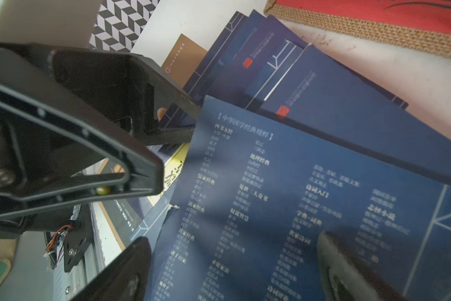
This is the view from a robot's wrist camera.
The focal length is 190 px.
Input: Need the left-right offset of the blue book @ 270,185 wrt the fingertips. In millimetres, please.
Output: 28 mm right, roughly.
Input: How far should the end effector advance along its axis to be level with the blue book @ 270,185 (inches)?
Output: 0.6 in ahead.
